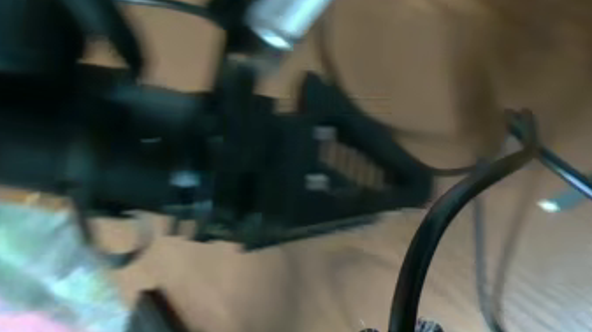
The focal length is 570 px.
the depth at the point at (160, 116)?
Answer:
23.9 cm
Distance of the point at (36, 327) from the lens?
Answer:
105.3 cm
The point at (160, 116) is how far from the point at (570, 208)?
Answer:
23.4 cm
